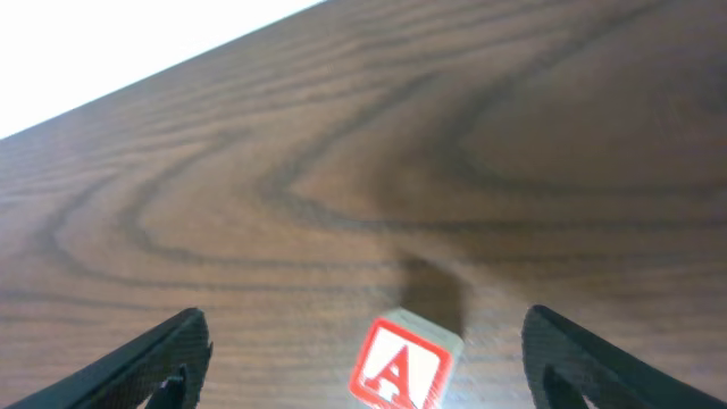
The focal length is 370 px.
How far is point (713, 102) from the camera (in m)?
0.13
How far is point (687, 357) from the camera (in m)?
0.12
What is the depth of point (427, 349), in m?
0.13
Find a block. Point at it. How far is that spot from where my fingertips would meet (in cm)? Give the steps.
Where the fingertips would meet: pixel (359, 338), depth ~ 9.5 cm
Block: pixel (410, 352), depth ~ 12.8 cm
Ahead = object depth - fingertip depth = 12.8 - 9.5 = 3.3 cm
Right of the fingertips ~ 1.8 cm
Down from the fingertips ~ 1.7 cm
Total distance = sqrt(ahead**2 + right**2 + down**2) = sqrt(3.3**2 + 1.8**2 + 1.7**2) = 4.1 cm
